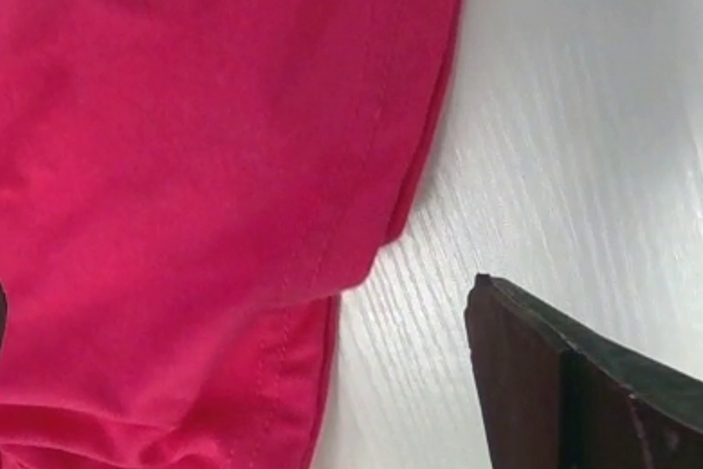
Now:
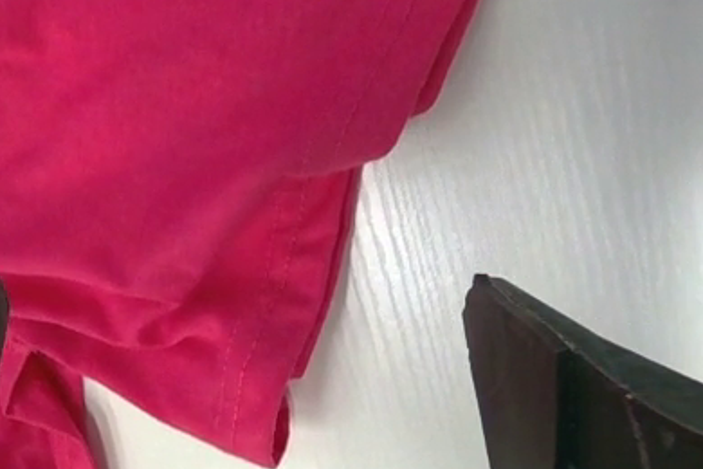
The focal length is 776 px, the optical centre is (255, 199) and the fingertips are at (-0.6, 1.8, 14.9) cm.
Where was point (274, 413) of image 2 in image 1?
out of view
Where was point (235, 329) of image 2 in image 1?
[232, 449]
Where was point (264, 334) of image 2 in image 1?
[260, 455]
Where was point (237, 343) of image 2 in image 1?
[235, 463]
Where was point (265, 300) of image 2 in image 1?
[260, 418]
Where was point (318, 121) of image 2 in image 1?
[292, 252]
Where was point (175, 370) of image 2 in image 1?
out of view
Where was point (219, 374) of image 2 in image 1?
out of view
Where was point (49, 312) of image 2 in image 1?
[52, 439]
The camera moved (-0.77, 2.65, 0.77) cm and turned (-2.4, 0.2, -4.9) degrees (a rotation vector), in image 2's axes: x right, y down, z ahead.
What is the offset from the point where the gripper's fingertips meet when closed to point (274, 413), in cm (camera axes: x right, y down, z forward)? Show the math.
In image 1: out of view, so can't triangulate
Depth by eye ≈ 22.6 cm
Right of the camera = (x − centre x) × depth / focal length = (274 − 255) × 22.6 / 776 = 0.6 cm
Down from the camera = (y − centre y) × depth / focal length = (413 − 199) × 22.6 / 776 = 6.2 cm
Offset = (right, down, depth) − fingertips = (0.6, 6.2, 22.6) − (-0.6, 1.8, 14.9) = (1.2, 4.4, 7.7) cm
If I closed now, would that point be between the fingertips? no
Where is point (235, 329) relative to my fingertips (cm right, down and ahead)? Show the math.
In image 1: (232, 449)
Lens distortion: small
With the camera's turn undone = (232, 449) rotated by (2.4, -0.2, 4.9) degrees = (210, 411)
Shift in y = 411 − 329 = 82 px
Pixels from centre = 411 − 199 = 212 px
Depth = (focal length × move down − pixels from centre × move ahead) / shift = (776 × 2.65 − 212 × 0.77) / 82 = (2056.4 − 163.24) / 82 = 1893.16 / 82 = 23.1 cm
Right of the camera = (x − centre x) × depth / focal length = (235 − 255) × 23.1 / 776 = -0.6 cm
Down from the camera = (y − centre y) × depth / focal length = (329 − 199) × 23.1 / 776 = 3.9 cm
Offset = (right, down, depth) − fingertips = (-0.6, 3.9, 23.1) − (-0.6, 1.8, 14.9) = (0.0, 2.1, 8.2) cm
If I closed now, would that point be between the fingertips? no
